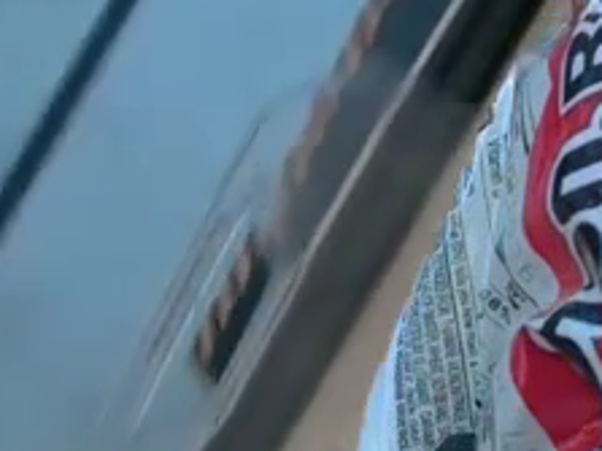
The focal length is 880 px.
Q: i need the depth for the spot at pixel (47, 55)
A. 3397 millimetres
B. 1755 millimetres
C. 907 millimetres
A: B.
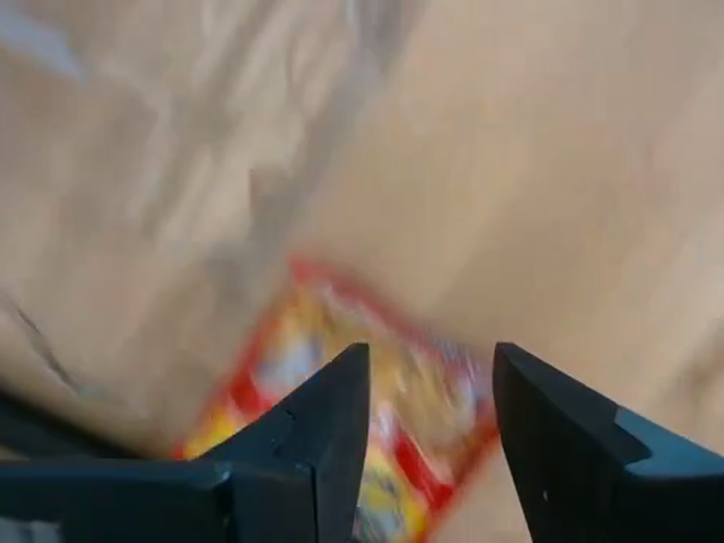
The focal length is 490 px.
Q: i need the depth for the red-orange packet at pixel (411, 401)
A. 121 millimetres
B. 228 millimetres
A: B.
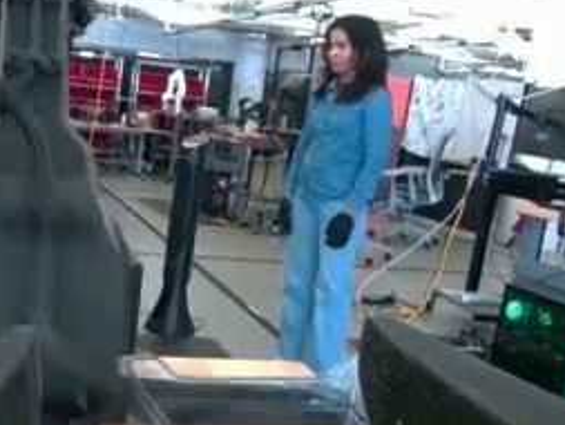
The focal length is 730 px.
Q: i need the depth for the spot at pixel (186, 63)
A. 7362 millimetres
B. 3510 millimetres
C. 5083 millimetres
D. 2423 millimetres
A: C.
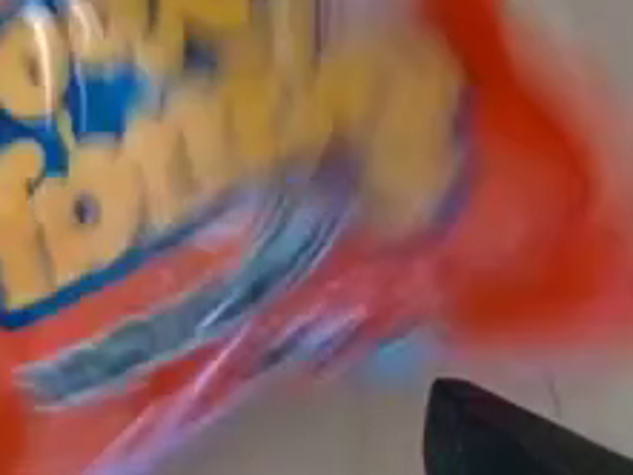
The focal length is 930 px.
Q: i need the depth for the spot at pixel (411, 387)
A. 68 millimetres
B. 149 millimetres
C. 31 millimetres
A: B.
